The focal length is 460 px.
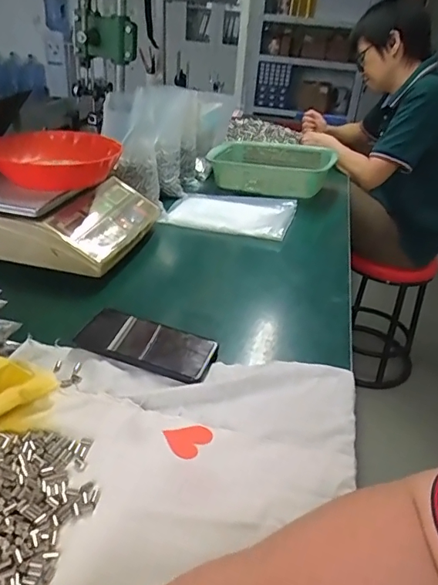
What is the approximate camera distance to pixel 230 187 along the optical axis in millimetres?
1109

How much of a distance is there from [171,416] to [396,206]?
1.059 m

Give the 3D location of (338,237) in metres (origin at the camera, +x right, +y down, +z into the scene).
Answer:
(0.305, -0.140, 1.160)

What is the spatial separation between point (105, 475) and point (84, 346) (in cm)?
18.2

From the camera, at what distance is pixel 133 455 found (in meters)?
0.422

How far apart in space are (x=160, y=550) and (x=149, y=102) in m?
0.846

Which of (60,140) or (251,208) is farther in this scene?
(251,208)

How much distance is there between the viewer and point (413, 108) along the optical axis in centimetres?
115.4

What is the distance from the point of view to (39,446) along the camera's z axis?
417mm

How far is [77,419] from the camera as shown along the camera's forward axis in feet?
1.474

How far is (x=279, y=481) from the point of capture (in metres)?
0.406

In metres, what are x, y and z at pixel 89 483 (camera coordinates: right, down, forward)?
(-0.111, 0.165, 0.393)

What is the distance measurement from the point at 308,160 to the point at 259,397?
84.6 cm

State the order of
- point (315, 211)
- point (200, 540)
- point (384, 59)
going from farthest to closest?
1. point (384, 59)
2. point (315, 211)
3. point (200, 540)

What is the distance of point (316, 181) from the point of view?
102.3cm

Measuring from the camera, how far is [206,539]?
35.7 cm

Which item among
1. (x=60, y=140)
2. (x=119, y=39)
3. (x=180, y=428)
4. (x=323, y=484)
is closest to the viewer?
(x=323, y=484)

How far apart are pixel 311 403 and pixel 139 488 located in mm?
205

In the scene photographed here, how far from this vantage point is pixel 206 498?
39.0cm

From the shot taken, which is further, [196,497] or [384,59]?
[384,59]

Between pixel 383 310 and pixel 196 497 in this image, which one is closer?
pixel 196 497

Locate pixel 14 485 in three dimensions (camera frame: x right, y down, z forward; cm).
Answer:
(-16.9, 16.0, 37.7)

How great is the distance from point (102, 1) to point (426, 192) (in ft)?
3.528
